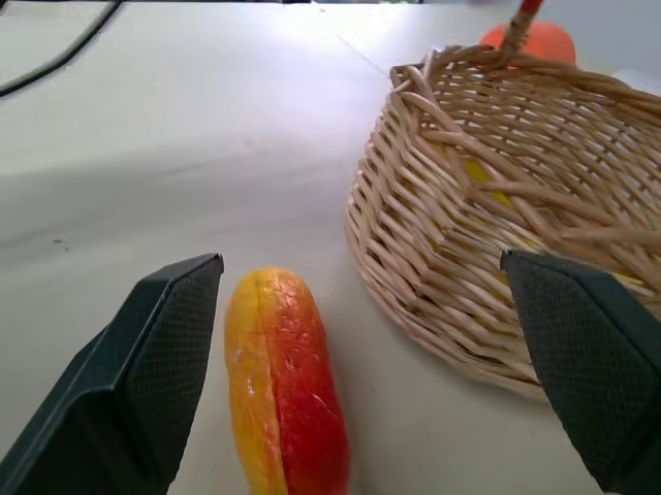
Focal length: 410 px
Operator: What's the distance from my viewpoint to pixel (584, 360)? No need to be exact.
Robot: 7 centimetres
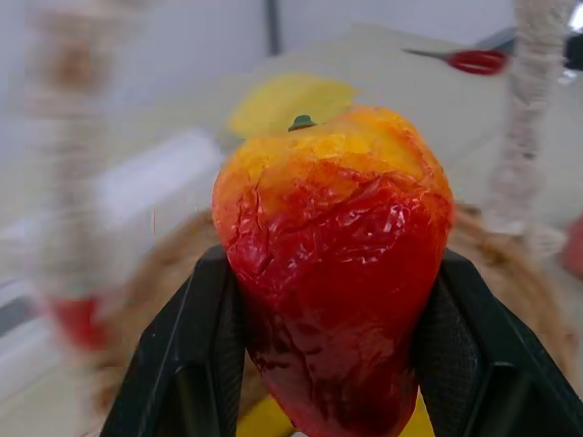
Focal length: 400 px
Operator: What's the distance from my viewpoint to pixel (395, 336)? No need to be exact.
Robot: 7 centimetres
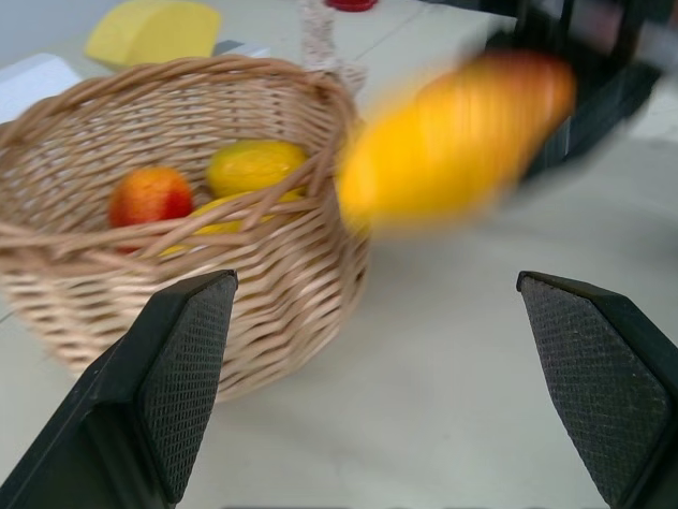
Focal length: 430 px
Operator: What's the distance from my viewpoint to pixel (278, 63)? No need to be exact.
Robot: 26 centimetres
